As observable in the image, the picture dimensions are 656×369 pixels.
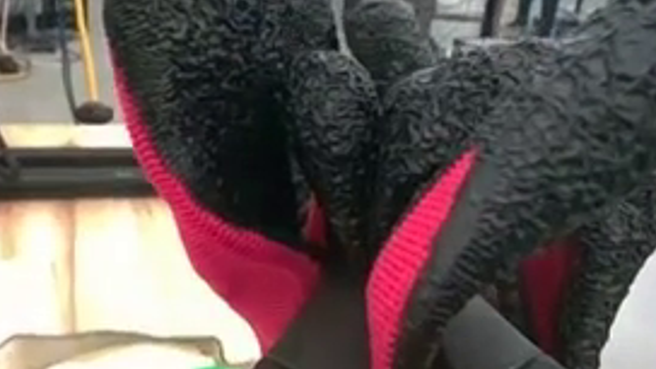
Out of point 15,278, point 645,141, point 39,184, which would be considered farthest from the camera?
point 39,184

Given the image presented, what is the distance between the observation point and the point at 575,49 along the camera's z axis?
0.073 meters

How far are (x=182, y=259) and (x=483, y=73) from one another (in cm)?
52.7

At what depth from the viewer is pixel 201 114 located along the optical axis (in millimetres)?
97

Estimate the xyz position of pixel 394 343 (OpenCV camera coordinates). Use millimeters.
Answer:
(6, 15, 74)

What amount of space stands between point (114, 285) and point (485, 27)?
4613 mm

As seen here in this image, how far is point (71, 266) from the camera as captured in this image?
57.1cm

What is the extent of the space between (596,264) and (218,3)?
0.178 feet

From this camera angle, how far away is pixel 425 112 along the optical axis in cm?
9.8

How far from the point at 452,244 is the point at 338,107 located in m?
0.032

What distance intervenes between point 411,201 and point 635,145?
2.8 cm

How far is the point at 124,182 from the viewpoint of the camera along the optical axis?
2.245ft

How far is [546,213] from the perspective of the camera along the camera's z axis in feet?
0.235

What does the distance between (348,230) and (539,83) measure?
0.034 m

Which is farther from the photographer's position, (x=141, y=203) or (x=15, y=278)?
(x=141, y=203)

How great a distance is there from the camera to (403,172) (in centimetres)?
9.6

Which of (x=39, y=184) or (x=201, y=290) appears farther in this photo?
(x=39, y=184)

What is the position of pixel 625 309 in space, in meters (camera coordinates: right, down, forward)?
(0.901, 0.379, 2.405)

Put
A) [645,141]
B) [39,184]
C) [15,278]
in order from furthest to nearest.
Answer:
[39,184] > [15,278] > [645,141]

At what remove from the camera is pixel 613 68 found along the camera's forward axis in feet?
0.231

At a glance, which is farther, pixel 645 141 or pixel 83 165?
pixel 83 165

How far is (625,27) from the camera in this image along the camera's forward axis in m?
0.071

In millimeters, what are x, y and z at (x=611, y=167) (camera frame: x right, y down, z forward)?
(25, -2, 71)
